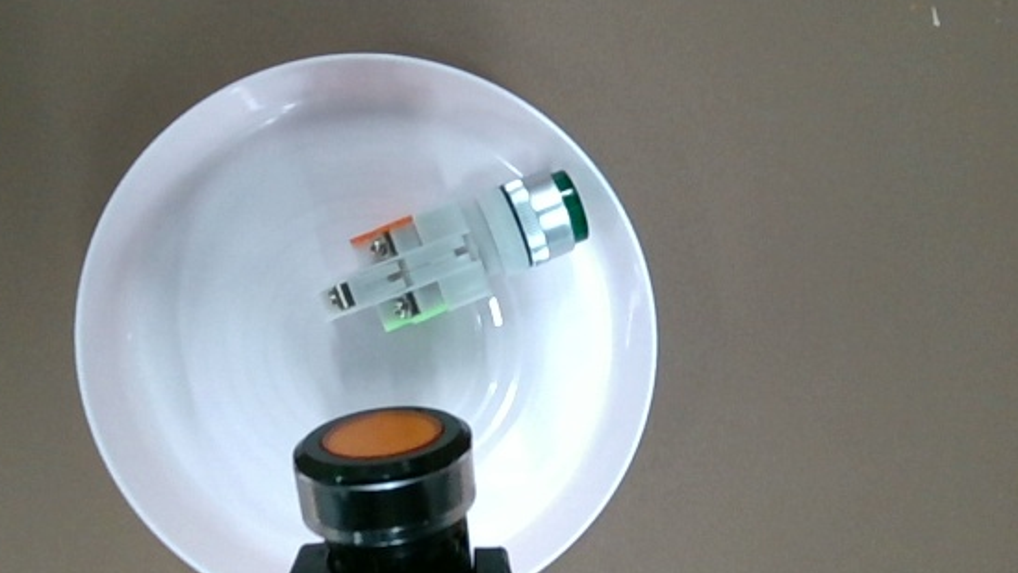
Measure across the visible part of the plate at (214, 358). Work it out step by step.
Actual size ≈ 18.2 cm
Edges: (77, 351), (651, 297)
Apparent size = √((651 − 77)² + (351 − 297)²) = 577 px
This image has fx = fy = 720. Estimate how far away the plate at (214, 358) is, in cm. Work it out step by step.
Depth = focal length × actual size ÷ apparent size = 720 × 18.2 ÷ 577 = 22.7 cm
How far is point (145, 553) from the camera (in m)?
0.254
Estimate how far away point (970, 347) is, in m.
0.251
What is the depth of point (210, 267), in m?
0.238
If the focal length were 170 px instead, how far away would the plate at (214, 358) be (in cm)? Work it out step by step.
Depth = focal length × actual size ÷ apparent size = 170 × 18.2 ÷ 577 = 5.4 cm
